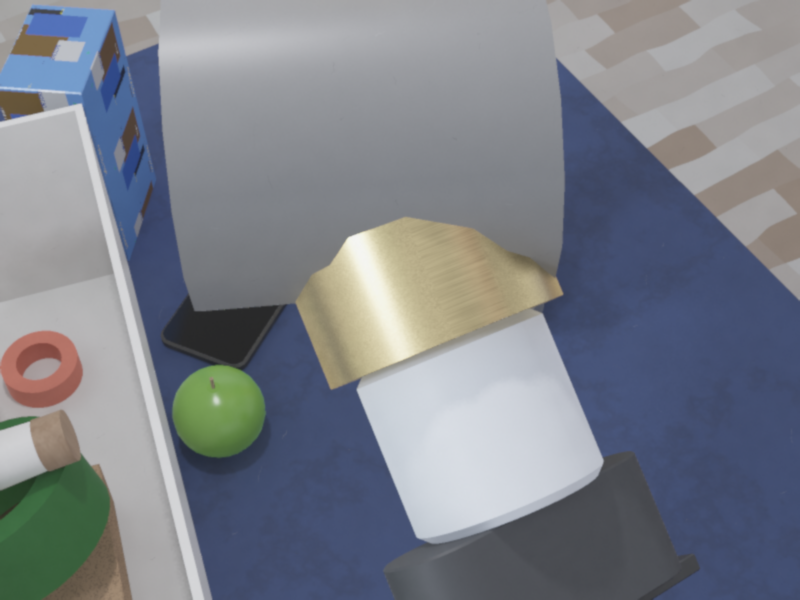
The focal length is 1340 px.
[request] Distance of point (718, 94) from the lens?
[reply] 215.9 cm
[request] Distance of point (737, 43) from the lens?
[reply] 223.4 cm
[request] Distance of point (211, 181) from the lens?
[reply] 37.4 cm
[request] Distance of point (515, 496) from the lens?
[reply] 38.7 cm
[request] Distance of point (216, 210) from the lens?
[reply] 37.6 cm
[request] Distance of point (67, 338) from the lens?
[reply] 95.0 cm
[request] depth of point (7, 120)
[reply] 91.5 cm
